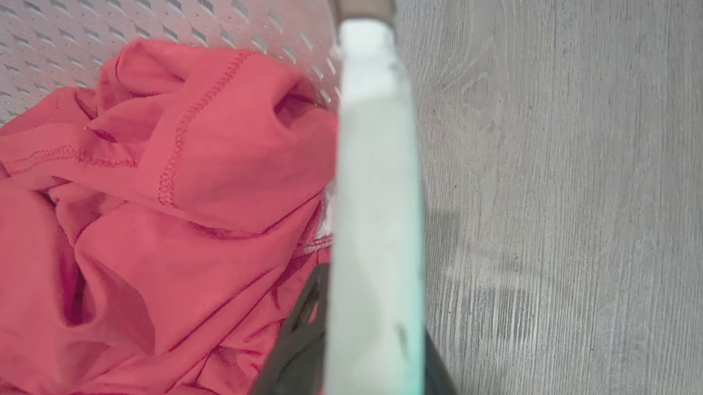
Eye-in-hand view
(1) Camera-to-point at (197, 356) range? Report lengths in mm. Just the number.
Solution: 146
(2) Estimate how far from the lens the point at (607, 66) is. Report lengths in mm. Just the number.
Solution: 390
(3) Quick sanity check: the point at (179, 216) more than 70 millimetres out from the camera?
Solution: Yes.
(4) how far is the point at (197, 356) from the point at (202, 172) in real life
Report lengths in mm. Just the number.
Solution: 76
